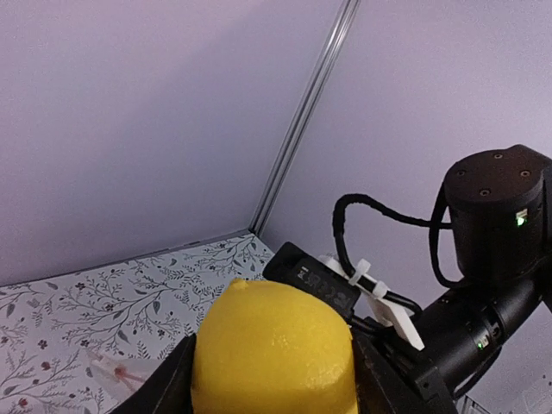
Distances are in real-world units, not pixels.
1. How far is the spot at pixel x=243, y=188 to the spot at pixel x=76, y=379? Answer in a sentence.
The vector from the spot at pixel x=243, y=188 to the spot at pixel x=76, y=379 has a length of 579 mm.
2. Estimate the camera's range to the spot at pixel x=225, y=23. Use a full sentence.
The distance from the camera to the spot at pixel x=225, y=23 comes out to 444 mm.
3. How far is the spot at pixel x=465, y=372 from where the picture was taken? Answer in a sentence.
The distance between the lens and the spot at pixel x=465, y=372 is 124 mm.
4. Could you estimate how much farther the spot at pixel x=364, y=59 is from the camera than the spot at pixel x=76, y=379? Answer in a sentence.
The extra depth of the spot at pixel x=364, y=59 over the spot at pixel x=76, y=379 is 308 mm.
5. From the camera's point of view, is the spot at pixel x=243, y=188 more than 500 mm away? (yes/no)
Yes
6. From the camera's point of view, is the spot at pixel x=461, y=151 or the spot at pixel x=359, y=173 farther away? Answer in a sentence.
Of the spot at pixel x=359, y=173 and the spot at pixel x=461, y=151, the more distant from the viewpoint is the spot at pixel x=359, y=173.
